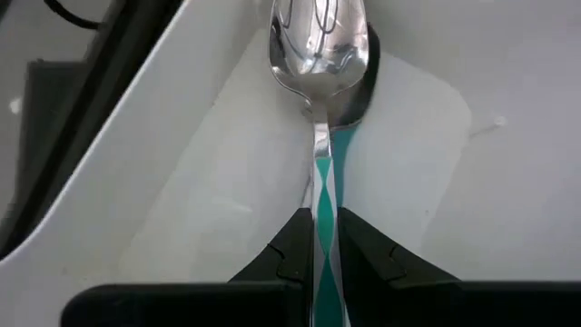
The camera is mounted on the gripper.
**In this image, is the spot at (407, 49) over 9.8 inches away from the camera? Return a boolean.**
false

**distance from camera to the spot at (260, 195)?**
5.6 inches

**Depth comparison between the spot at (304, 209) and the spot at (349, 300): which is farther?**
the spot at (304, 209)

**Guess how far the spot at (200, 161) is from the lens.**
5.7 inches

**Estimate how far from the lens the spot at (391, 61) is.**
6.0 inches

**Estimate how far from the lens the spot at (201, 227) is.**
5.6 inches

